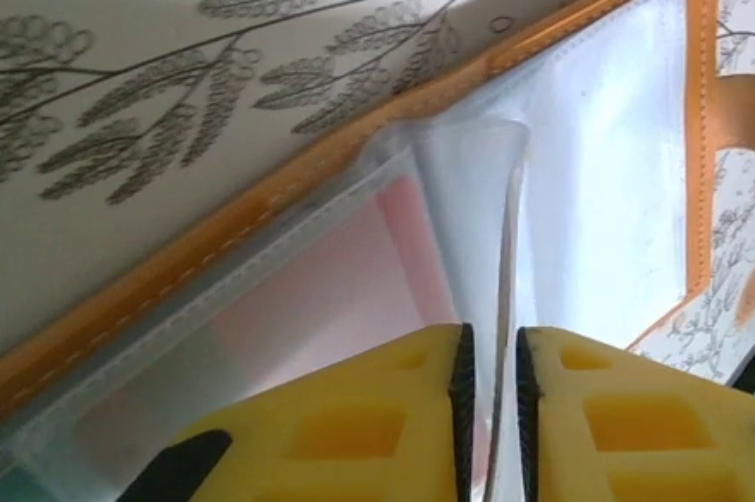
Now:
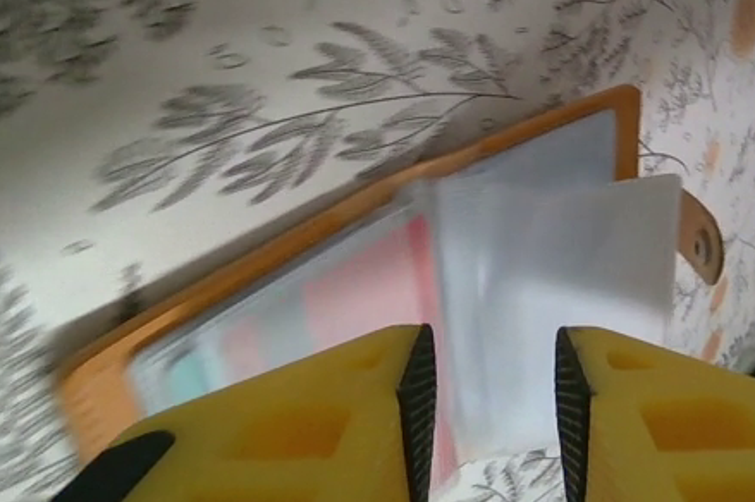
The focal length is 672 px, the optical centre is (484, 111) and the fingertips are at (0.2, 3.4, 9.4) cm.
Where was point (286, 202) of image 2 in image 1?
[172, 191]
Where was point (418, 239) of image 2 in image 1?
[401, 214]
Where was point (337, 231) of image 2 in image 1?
[266, 222]
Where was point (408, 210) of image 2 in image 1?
[383, 173]
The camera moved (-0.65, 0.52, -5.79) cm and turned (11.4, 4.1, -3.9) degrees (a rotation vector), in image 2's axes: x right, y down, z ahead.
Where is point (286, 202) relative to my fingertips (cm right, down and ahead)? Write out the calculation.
Same point in image 1: (172, 191)
Lens distortion: small
Corrected for the turn = (172, 191) rotated by (-11.4, -4.1, 3.9) degrees = (86, 312)
Shift in x = 86 - 286 = -200 px
Pixels from centre = 86 - 484 = -398 px
Depth = (focal length * move right - pixels from centre * move ahead) / shift = (672 * (-0.65) - (-398) * (-5.79)) / (-200) = (-436.8 - 2304.42) / (-200) = -2741.22 / (-200) = 13.7 cm
Right of the camera = (x - centre x) * depth / focal length = (286 - 484) * 13.7 / 672 = -4.0 cm
Down from the camera = (y - centre y) * depth / focal length = (202 - 111) * 13.7 / 672 = 1.9 cm
From the fingertips = (right, down, depth) - fingertips = (-4.0, 1.9, 13.7) - (0.2, 3.4, 9.4) = (-4.2, -1.5, 4.3) cm
Between the fingers? no
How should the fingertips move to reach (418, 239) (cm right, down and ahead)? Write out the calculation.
Same point in image 1: (401, 214)
Lens distortion: small
Corrected for the turn = (401, 214) rotated by (-11.4, -4.1, 3.9) degrees = (334, 351)
Shift in y = 351 - 239 = 112 px
Pixels from centre = 351 - 111 = 240 px
Depth = (focal length * move down - pixels from centre * move ahead) / shift = (672 * 0.52 - 240 * (-5.79)) / 112 = (349.44 - (-1389.6)) / 112 = 1739.04 / 112 = 15.5 cm
Right of the camera = (x - centre x) * depth / focal length = (418 - 484) * 15.5 / 672 = -1.5 cm
Down from the camera = (y - centre y) * depth / focal length = (239 - 111) * 15.5 / 672 = 3.0 cm
From the fingertips = (right, down, depth) - fingertips = (-1.5, 3.0, 15.5) - (0.2, 3.4, 9.4) = (-1.7, -0.4, 6.1) cm
Between the fingers? no
